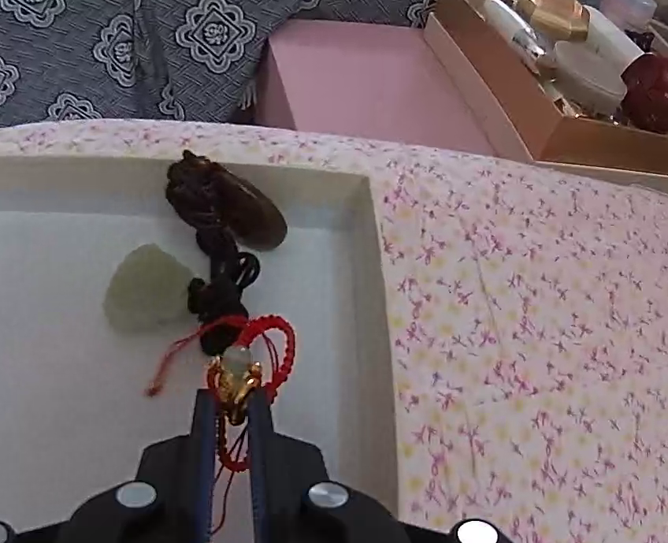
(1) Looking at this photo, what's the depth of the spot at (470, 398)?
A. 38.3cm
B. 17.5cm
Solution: B
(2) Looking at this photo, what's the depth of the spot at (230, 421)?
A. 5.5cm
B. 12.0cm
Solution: B
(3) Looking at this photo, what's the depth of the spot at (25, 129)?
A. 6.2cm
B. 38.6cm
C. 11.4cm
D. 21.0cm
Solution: D
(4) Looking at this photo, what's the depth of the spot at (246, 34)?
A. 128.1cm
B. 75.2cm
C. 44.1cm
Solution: C
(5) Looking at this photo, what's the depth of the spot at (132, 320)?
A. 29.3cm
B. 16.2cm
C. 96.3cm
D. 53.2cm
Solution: B
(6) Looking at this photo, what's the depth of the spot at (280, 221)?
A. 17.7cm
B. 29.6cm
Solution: A
